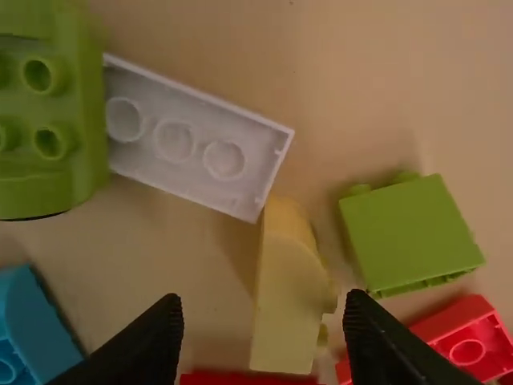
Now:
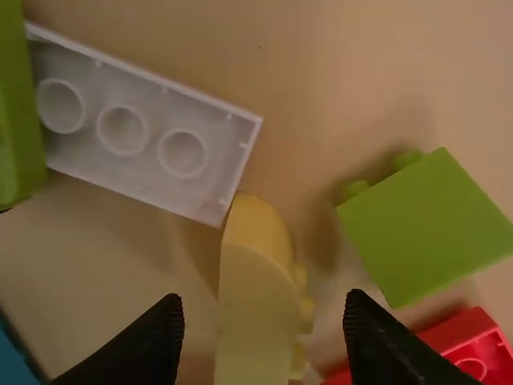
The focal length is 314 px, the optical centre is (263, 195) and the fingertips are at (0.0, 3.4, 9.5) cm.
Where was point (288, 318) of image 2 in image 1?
[315, 300]
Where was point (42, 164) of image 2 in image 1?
[106, 168]
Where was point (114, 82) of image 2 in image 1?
[170, 100]
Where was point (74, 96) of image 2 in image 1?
[135, 111]
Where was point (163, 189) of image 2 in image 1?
[208, 190]
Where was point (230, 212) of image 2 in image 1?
[264, 210]
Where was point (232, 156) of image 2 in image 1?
[268, 161]
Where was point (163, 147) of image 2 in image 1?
[209, 155]
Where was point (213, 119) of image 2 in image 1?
[252, 131]
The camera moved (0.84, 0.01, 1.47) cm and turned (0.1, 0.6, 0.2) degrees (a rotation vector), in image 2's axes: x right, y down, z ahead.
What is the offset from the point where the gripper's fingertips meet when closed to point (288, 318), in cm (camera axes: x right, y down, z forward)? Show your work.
Same point in image 1: (315, 300)
Lens distortion: small
With the camera's turn undone = (315, 300) rotated by (-0.1, -0.6, -0.2) degrees = (312, 300)
Shift in x = 312 - 288 = 24 px
Pixels from centre = 312 - 263 = 49 px
Depth = (focal length * move right - pixels from centre * move ahead) / shift = (314 * 0.84 - 49 * 1.47) / 24 = (263.76 - 72.03) / 24 = 191.73 / 24 = 8.0 cm
Right of the camera = (x - centre x) * depth / focal length = (288 - 263) * 8.0 / 314 = 0.6 cm
Down from the camera = (y - centre y) * depth / focal length = (318 - 195) * 8.0 / 314 = 3.1 cm
Offset = (right, down, depth) - fingertips = (0.6, 3.1, 8.0) - (0.0, 3.4, 9.5) = (0.6, -0.3, -1.5) cm
Is that point where the fingertips would close? yes
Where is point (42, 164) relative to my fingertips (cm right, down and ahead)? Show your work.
Same point in image 1: (106, 168)
Lens distortion: small
With the camera's turn undone = (106, 168) rotated by (-0.1, -0.6, -0.2) degrees = (102, 169)
Shift in x = 102 - 42 = 60 px
Pixels from centre = 102 - 263 = -161 px
Depth = (focal length * move right - pixels from centre * move ahead) / shift = (314 * 0.84 - (-161) * 1.47) / 60 = (263.76 - (-236.67)) / 60 = 500.43 / 60 = 8.3 cm
Right of the camera = (x - centre x) * depth / focal length = (42 - 263) * 8.3 / 314 = -5.8 cm
Down from the camera = (y - centre y) * depth / focal length = (164 - 195) * 8.3 / 314 = -0.8 cm
Offset = (right, down, depth) - fingertips = (-5.8, -0.8, 8.3) - (0.0, 3.4, 9.5) = (-5.8, -4.2, -1.2) cm
Is that point where the fingertips would close? no
